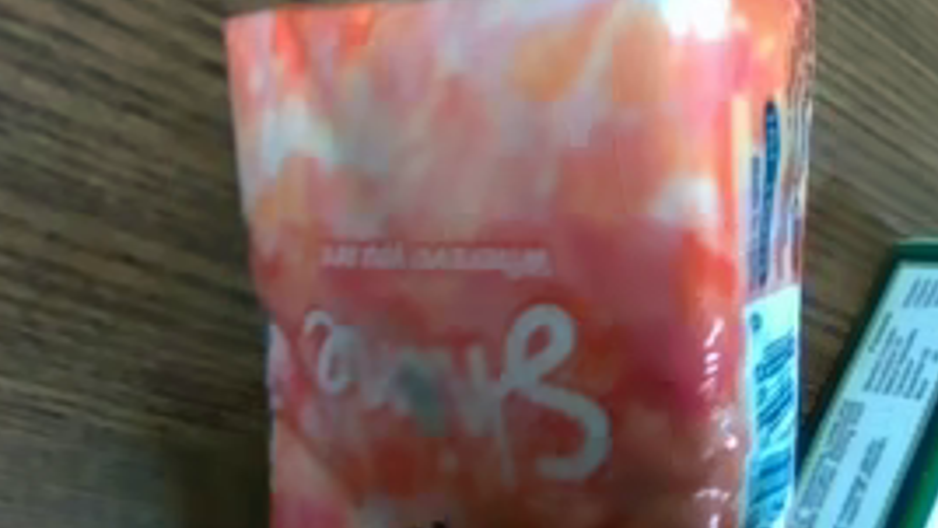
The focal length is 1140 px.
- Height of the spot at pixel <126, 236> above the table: 0 mm.
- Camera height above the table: 117 mm.
